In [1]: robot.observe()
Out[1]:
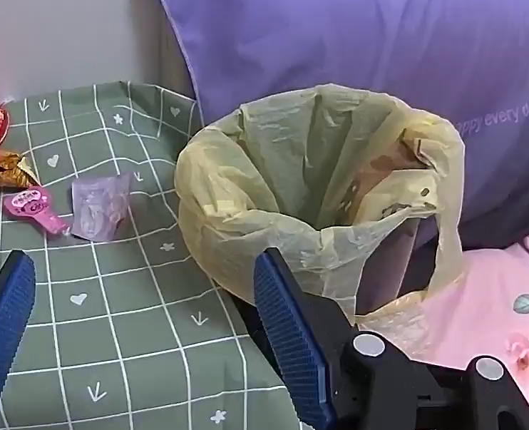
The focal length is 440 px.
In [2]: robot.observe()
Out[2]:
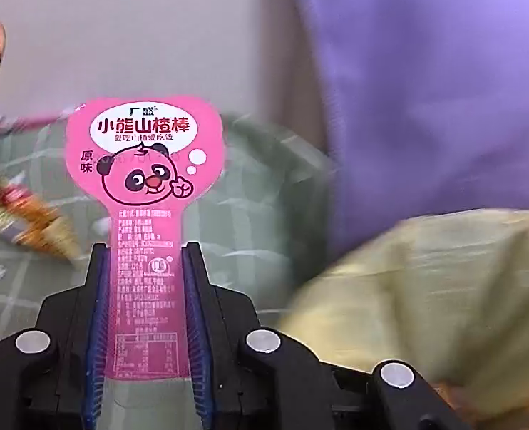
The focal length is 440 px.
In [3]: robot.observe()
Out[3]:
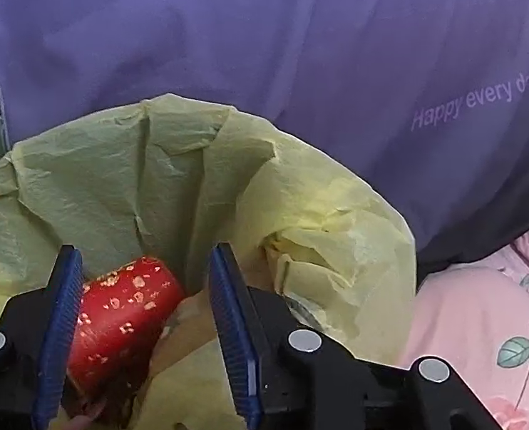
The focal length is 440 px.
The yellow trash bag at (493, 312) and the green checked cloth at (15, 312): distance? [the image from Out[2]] 13.2 in
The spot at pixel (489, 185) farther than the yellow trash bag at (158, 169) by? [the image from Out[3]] 14.5 in
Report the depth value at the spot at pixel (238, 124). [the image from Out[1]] 16.9 in
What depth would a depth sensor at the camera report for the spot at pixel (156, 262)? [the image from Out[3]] 10.2 in
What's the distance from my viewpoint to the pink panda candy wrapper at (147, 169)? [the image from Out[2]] 5.0 in
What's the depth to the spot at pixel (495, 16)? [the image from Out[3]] 19.7 in
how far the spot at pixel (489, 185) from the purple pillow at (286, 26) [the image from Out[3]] 17.7 in
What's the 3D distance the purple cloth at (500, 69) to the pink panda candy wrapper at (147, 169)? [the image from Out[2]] 11.3 in
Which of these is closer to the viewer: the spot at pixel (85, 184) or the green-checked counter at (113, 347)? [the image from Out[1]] the green-checked counter at (113, 347)
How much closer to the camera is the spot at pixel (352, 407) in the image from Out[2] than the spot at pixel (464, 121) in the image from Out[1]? 24.5 in
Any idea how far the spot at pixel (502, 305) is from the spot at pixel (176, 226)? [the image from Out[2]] 9.4 in
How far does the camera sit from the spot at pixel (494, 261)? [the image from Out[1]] 29.0 in
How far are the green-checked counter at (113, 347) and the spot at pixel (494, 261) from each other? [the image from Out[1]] 26.9 in
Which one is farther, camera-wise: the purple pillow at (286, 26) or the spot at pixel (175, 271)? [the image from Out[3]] the purple pillow at (286, 26)
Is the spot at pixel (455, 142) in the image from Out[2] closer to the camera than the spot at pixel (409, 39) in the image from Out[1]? yes
